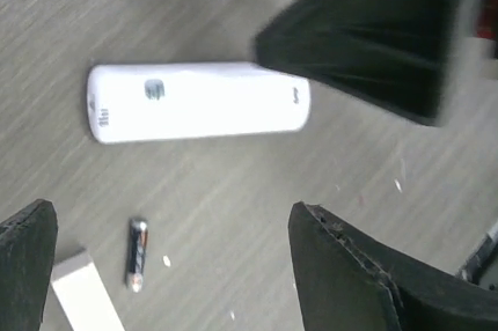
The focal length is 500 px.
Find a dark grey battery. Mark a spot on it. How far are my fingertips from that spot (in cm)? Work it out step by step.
Where the fingertips would meet: pixel (179, 212), depth ≈ 14.9 cm
Dark grey battery: pixel (137, 223), depth ≈ 30.5 cm
Ahead = object depth - fingertip depth = 30.5 - 14.9 = 15.6 cm
Right of the fingertips ≈ -2.9 cm
Down from the fingertips ≈ 2.6 cm
Distance = sqrt(ahead^2 + right^2 + down^2) = sqrt(15.6^2 + (-2.9)^2 + 2.6^2) = 16.1 cm
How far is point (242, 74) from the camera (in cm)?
31.0
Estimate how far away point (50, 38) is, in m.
0.29
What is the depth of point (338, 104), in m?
0.36
